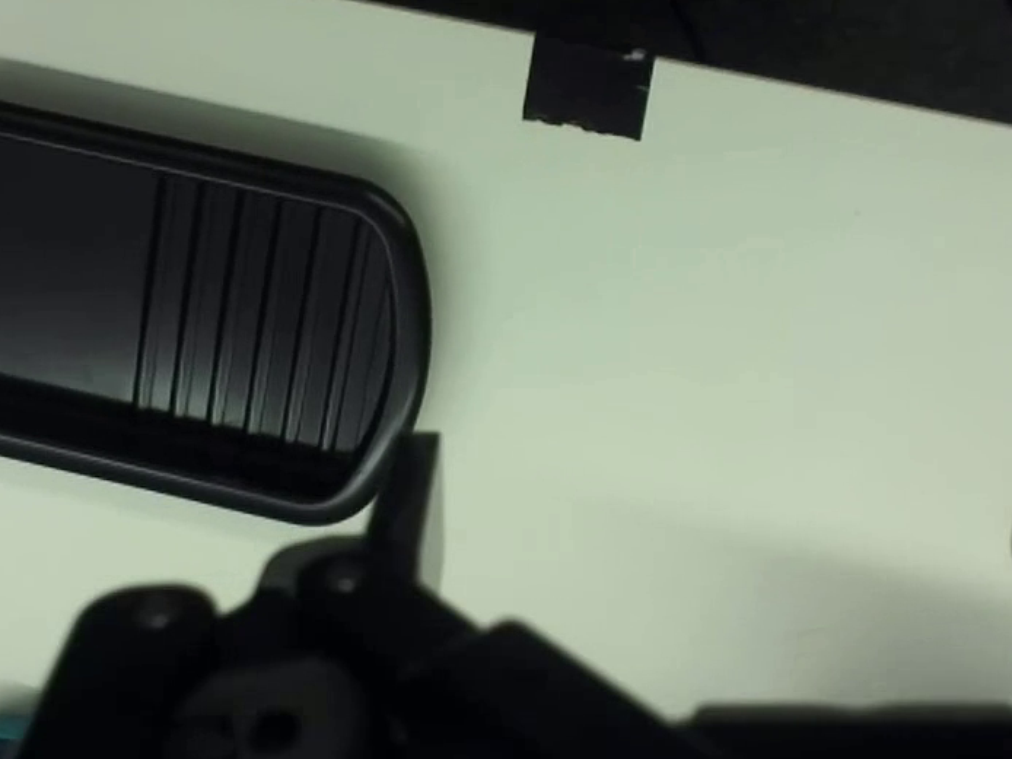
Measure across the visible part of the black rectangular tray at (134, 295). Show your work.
Real size ≈ 14.8 cm
Edges: (96, 474), (169, 140)
Size in pixels = √((169 − 96)² + (474 − 140)²) = 342 px
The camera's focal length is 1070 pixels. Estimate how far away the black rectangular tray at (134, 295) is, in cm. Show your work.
Depth = focal length × real size / size in pixels = 1070 × 14.8 / 342 = 46.3 cm
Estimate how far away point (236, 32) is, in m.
0.452
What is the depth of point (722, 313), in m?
0.453
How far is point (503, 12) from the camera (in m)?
1.158
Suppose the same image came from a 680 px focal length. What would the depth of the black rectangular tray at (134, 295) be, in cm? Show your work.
Depth = focal length × real size / size in pixels = 680 × 14.8 / 342 = 29.4 cm
